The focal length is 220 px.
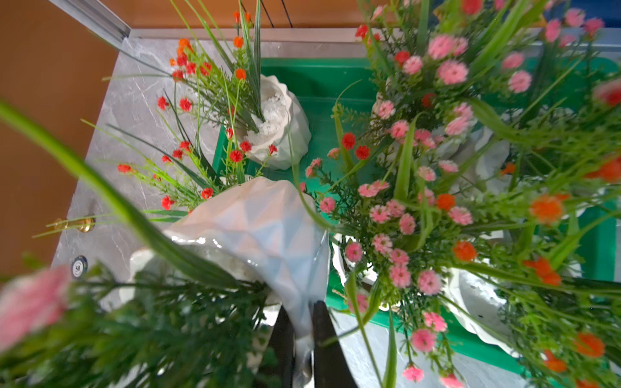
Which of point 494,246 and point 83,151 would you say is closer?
point 494,246

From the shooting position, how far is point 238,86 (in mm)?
189

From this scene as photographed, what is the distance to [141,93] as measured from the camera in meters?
0.42

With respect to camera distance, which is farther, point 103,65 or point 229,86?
point 103,65

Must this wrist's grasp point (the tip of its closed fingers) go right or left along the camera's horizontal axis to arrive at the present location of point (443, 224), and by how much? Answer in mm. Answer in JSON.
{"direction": "right", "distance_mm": 70}

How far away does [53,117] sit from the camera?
43.2 centimetres

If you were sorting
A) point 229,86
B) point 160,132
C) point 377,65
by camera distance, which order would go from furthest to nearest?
point 160,132
point 229,86
point 377,65

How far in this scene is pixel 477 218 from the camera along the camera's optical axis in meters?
0.11

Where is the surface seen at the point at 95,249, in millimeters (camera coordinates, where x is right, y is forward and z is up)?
(-382, 398, -101)

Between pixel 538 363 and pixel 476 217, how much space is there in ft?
0.24

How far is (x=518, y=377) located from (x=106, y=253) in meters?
0.59

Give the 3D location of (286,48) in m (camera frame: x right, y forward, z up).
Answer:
(-0.028, 0.347, 0.211)

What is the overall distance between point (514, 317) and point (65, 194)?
67.1 centimetres

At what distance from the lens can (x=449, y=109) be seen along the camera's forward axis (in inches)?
4.97

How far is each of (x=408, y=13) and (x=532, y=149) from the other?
11.5cm

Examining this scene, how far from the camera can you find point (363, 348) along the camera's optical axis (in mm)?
253

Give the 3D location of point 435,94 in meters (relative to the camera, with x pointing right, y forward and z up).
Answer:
(0.080, 0.133, 0.054)

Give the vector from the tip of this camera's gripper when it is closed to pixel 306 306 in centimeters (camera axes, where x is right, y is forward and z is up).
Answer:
(0.0, -0.9, 0.7)

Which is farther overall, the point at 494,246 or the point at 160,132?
the point at 160,132

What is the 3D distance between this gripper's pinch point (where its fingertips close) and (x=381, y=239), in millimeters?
55

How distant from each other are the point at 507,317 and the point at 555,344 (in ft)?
0.10

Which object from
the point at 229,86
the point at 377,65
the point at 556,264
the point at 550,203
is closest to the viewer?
the point at 550,203

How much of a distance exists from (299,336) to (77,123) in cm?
64.2

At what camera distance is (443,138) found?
5.42 inches

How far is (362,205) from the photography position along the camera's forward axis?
13.9cm

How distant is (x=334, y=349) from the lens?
6.8 centimetres

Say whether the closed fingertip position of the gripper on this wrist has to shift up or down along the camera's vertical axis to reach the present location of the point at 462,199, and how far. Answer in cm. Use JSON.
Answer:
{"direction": "up", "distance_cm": 4.6}
